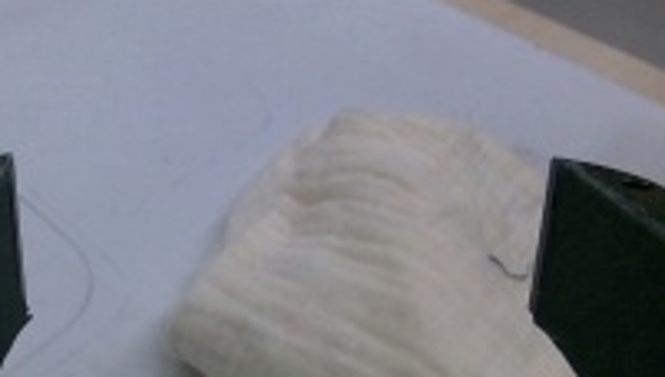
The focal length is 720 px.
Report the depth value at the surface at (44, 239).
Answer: around 23.8 cm
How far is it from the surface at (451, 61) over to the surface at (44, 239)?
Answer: around 26.6 cm
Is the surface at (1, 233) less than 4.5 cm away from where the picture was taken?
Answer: no
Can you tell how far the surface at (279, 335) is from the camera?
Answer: around 19.8 cm
